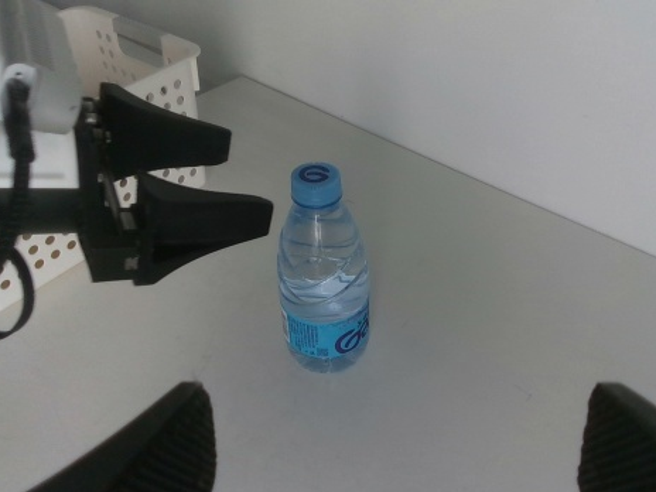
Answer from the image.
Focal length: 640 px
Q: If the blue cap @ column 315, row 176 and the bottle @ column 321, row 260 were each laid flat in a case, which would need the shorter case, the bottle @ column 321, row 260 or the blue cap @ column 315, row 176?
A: the blue cap
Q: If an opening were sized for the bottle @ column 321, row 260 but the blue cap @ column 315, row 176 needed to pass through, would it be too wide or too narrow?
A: too wide
